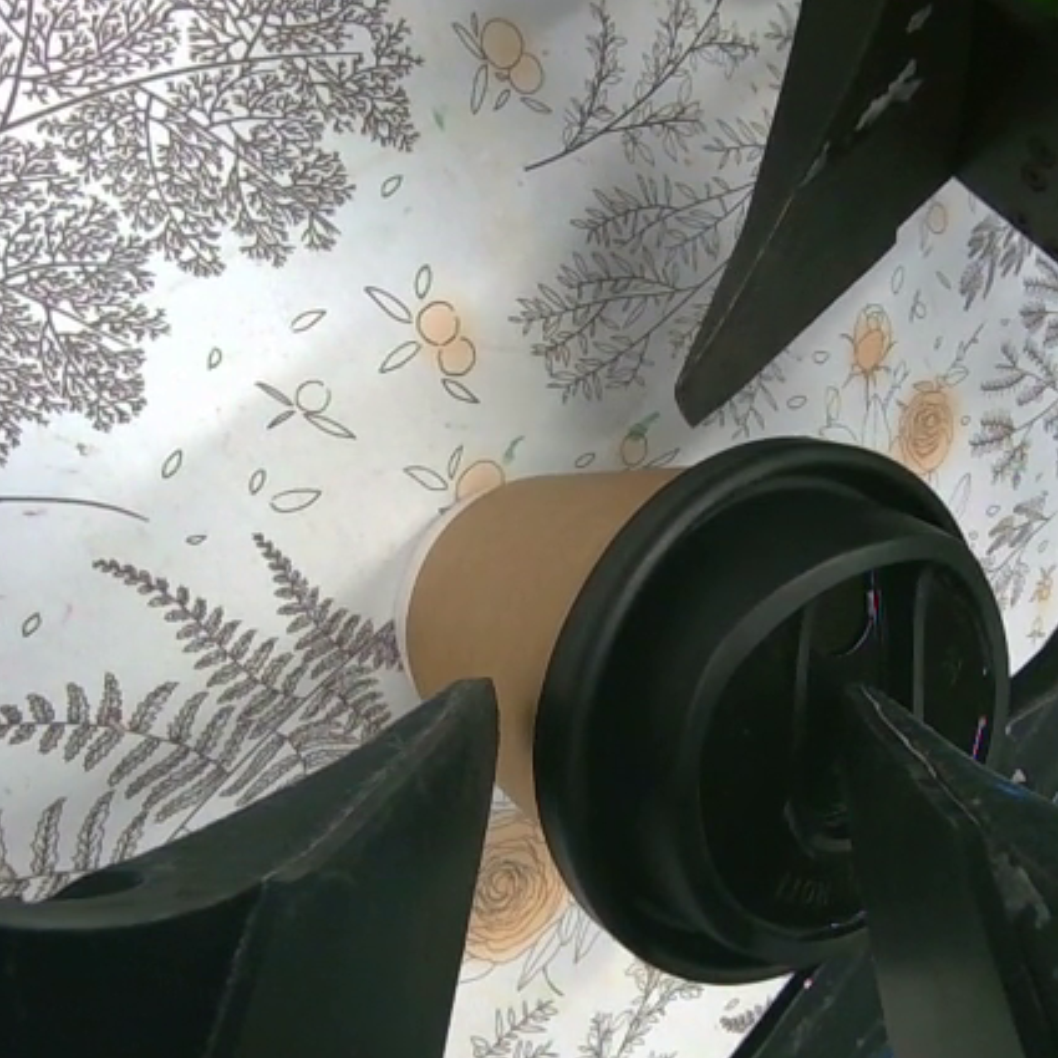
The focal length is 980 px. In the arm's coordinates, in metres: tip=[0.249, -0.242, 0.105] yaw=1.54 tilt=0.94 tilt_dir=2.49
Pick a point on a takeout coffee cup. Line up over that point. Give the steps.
Takeout coffee cup: at (675, 623)
Going straight down, the gripper lands at: (665, 706)
Offset right in the picture ≈ -0.008 m
Offset up in the picture ≈ 0.016 m
Picture right, in the arm's axes = (cos(yaw), sin(yaw)) = (cos(1.54), sin(1.54)) = (0.031, 1.000)
Picture up, in the arm's axes = (-sin(yaw), cos(yaw)) = (-1.000, 0.031)
Move = offset right × picture right + offset up × picture up = -0.008 × (0.031, 1.000) + 0.016 × (-1.000, 0.031) = (-0.016, -0.008) m
Goal = tip + move = (0.249, -0.242) + (-0.016, -0.008) = (0.233, -0.250) m
Distance to move = √((-0.016)² + (-0.008)²) = 0.018 m
Already lined up (within 0.02 m)? 0.018 < 0.02, so yes
